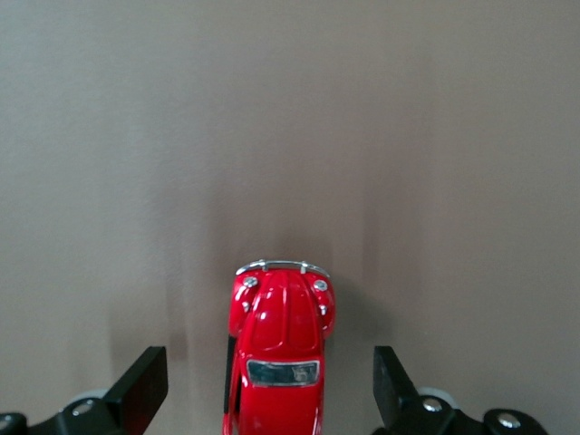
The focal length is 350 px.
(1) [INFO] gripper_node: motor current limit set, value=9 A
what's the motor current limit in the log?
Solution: 9 A
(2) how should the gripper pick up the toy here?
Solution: Close gently on its sides
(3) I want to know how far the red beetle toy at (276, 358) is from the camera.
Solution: 0.127 meters
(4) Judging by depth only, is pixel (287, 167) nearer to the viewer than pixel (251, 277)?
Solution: No
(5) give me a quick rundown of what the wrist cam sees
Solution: A shiny red toy car with a silver front bumper sits at the bottom of the frame on a plain greyish surface. Two black gripper fingers are open on either side of it. The rest of the surface is empty apart from soft shadows and reflections.
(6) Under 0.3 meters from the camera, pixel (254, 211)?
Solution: Yes
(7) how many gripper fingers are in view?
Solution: Two
